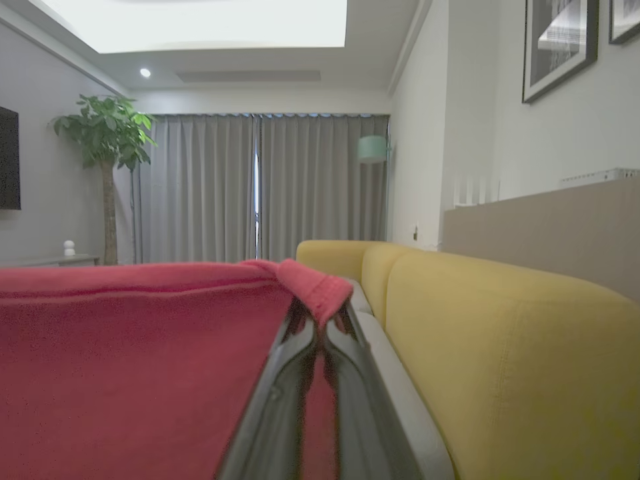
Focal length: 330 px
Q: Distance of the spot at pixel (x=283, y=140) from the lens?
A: The spot at pixel (x=283, y=140) sits 378.1 cm from the camera.
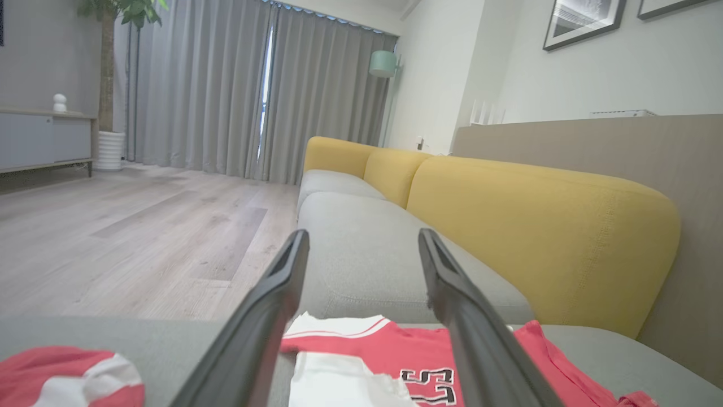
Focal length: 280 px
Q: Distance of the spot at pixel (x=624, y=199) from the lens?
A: The spot at pixel (x=624, y=199) sits 61.5 cm from the camera.
